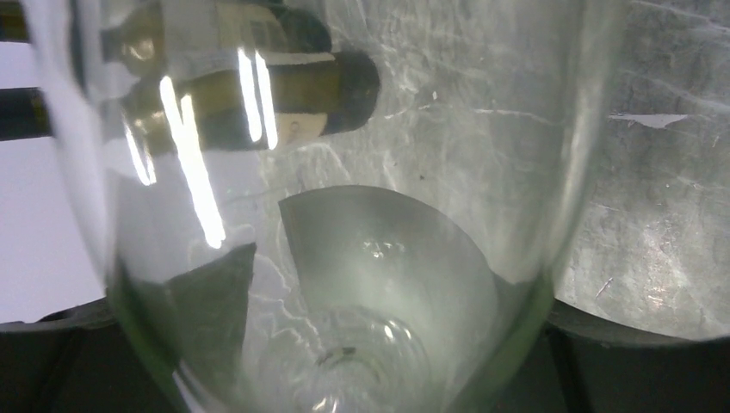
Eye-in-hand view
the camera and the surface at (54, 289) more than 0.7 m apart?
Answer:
Nope
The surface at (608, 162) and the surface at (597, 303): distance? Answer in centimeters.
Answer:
9.0
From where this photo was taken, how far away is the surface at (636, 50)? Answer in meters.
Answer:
0.185
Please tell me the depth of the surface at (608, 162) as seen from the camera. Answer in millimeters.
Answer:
208
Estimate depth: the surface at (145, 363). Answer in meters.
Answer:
0.068
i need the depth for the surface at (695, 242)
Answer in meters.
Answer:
0.187
